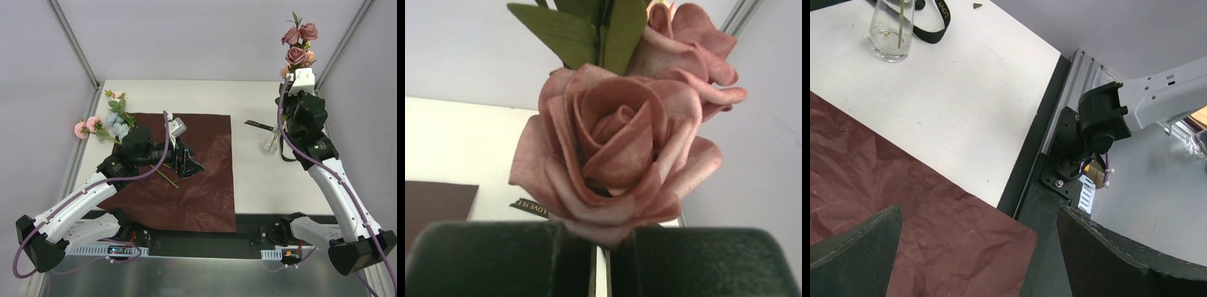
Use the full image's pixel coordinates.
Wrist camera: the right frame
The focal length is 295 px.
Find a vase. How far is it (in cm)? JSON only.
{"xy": [894, 28], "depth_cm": 44.4}
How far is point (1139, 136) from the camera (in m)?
0.678
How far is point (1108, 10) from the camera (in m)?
0.625
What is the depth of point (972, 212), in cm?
43.5
